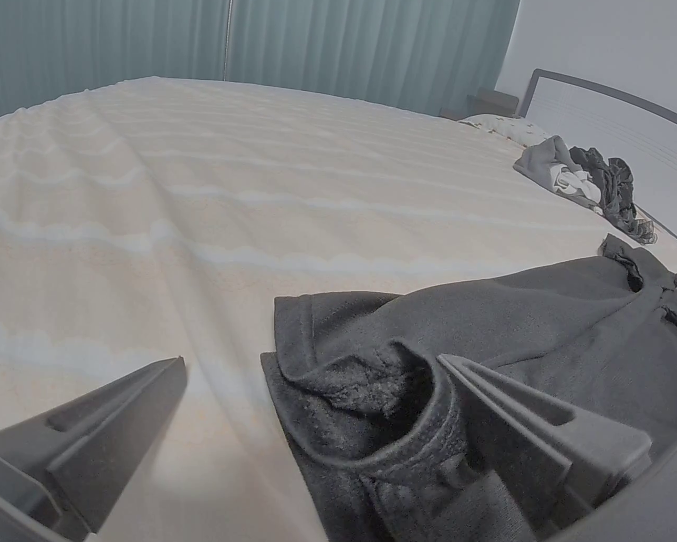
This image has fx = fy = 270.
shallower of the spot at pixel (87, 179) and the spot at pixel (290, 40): The spot at pixel (87, 179)
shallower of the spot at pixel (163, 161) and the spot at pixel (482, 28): The spot at pixel (163, 161)
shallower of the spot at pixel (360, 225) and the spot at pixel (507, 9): The spot at pixel (360, 225)
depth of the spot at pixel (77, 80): 85.1 cm
